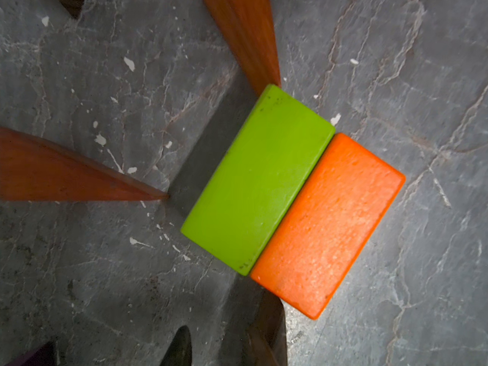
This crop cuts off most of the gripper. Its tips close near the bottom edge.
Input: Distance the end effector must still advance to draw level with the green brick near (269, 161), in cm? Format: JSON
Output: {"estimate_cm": 2.3}
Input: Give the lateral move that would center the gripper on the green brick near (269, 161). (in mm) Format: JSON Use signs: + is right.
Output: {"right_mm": 18}
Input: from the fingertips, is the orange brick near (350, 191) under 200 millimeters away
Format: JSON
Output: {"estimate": true}
